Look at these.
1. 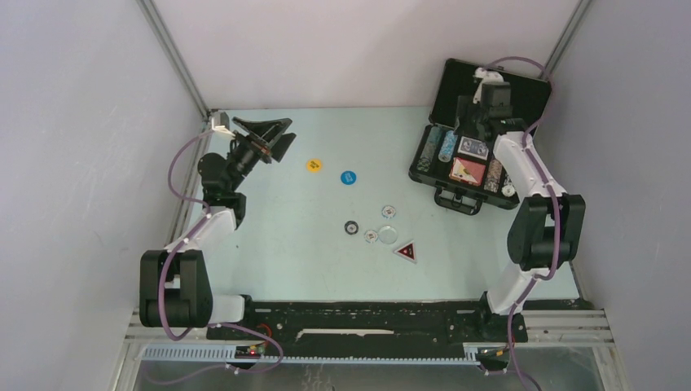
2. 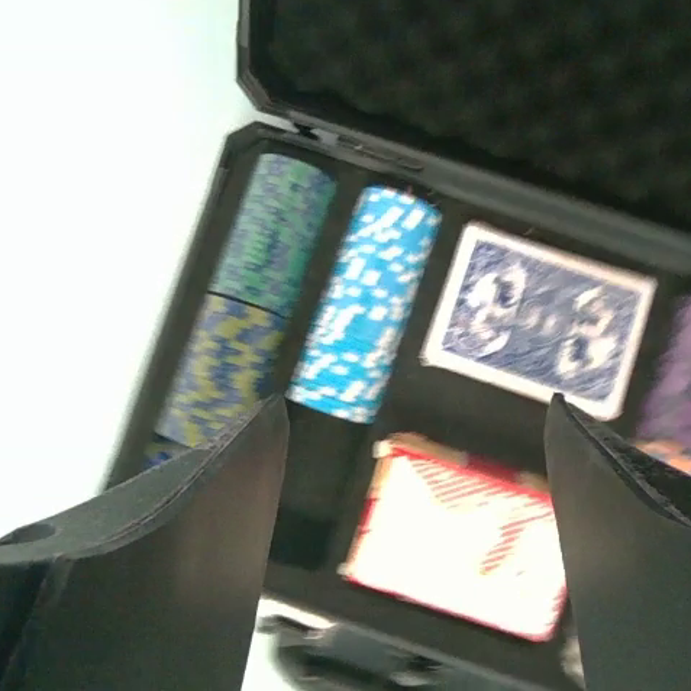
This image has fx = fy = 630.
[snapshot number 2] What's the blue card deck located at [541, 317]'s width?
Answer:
9.1 cm
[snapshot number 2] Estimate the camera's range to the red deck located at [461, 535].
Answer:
27.3 cm
